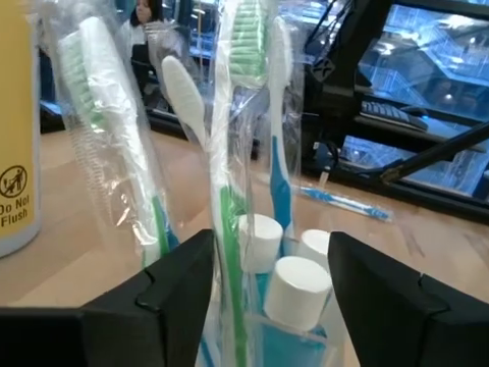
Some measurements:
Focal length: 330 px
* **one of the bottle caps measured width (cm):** 2
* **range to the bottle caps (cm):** 12
